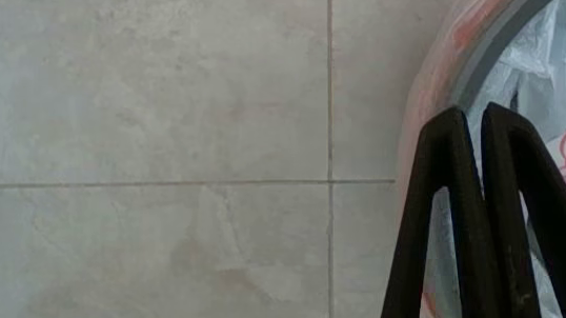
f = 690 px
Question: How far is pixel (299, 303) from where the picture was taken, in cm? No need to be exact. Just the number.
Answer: 61

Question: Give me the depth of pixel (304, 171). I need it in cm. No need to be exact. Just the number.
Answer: 60

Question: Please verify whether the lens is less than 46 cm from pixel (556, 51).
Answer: yes

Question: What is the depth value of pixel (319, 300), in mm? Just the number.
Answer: 613

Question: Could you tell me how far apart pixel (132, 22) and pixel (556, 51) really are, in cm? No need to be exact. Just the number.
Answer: 38

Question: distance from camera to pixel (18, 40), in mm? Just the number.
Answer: 592

